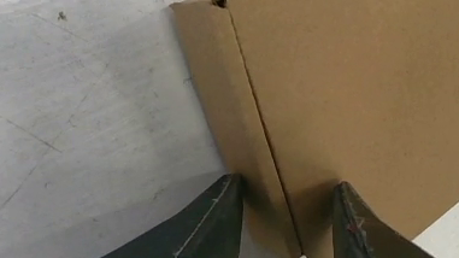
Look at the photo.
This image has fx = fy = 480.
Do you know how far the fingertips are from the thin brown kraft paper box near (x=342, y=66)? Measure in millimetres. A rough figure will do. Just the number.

42

